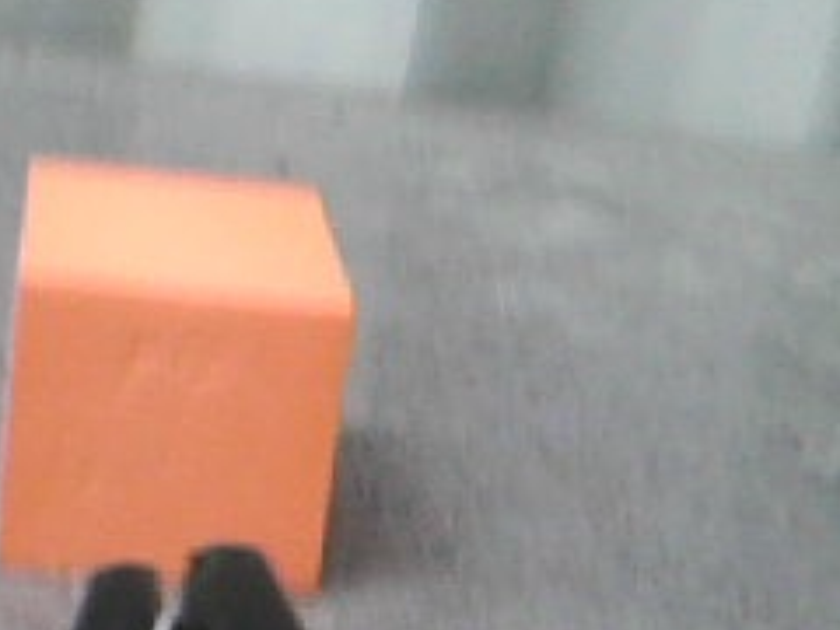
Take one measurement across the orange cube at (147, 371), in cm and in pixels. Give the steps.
Physical size ≈ 6.0 cm
Opposite edges: (11, 360), (342, 388)
Size in pixels = √((342 − 11)² + (388 − 360)²) = 332 px
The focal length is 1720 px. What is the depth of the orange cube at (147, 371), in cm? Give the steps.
Distance = focal length × physical size / size in pixels = 1720 × 6.0 / 332 = 31.1 cm
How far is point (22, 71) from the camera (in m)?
0.648
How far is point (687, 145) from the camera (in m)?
0.662
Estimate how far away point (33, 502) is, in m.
0.320
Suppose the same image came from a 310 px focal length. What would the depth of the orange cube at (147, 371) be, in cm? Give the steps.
Distance = focal length × physical size / size in pixels = 310 × 6.0 / 332 = 5.6 cm
